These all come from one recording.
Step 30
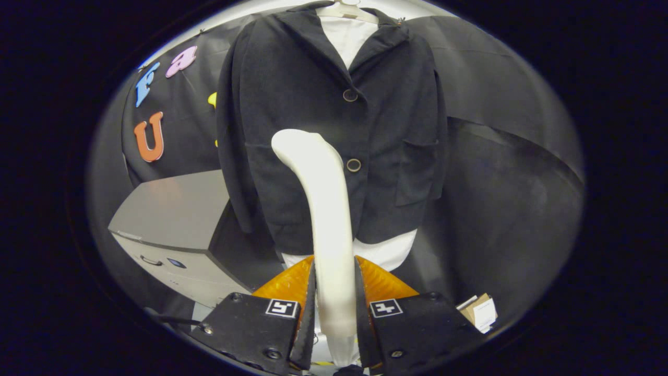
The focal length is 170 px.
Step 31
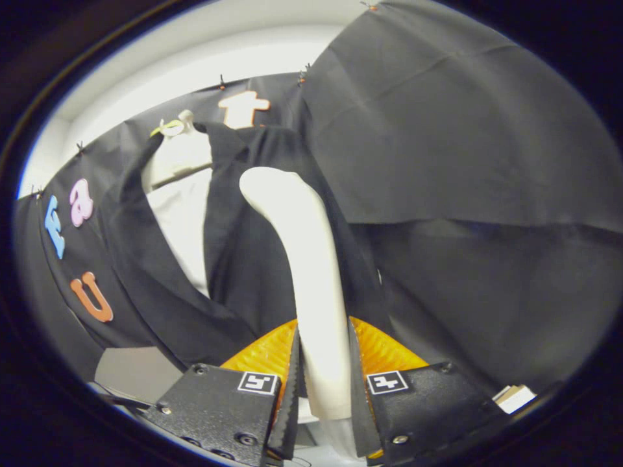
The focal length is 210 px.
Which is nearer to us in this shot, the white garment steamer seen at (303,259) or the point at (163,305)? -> the white garment steamer seen at (303,259)
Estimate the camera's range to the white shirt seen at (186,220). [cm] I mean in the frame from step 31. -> I'd say 26.6cm.
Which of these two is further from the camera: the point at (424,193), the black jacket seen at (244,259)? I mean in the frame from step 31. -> Looks like the point at (424,193).
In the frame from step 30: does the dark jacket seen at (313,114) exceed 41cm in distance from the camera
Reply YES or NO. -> NO
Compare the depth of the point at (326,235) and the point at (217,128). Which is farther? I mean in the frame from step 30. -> The farther one is the point at (217,128).
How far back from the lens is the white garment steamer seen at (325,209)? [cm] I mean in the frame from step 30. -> That's 12.7cm.
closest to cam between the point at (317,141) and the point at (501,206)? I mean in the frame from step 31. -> That's the point at (501,206).
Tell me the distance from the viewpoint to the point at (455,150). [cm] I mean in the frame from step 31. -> Roughly 30.2cm.
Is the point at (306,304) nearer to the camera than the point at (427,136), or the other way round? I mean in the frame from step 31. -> The point at (306,304) is in front.
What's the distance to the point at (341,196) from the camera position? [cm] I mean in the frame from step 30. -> The camera is 13.4cm from the point at (341,196).
